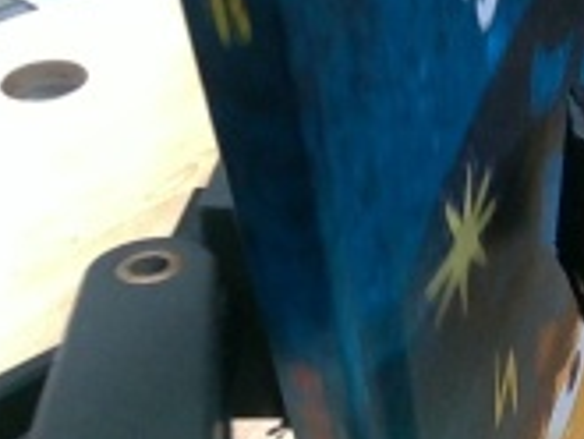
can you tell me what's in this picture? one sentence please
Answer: a blurry close-up of a dark blue and brown painted-looking object with yellow marks, beside a dark gripper part, with a pale wood-like surface with a round hole behind.
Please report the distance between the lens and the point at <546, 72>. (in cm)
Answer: 9.7 centimeters.
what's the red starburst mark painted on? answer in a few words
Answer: the starburst is yellow, on a dark brownish area
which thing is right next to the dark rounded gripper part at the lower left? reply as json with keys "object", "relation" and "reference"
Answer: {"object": "blue and brown object with yellow marks", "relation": "next to", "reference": "dark rounded gripper part"}
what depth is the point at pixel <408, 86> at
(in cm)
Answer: 6.7 centimeters.
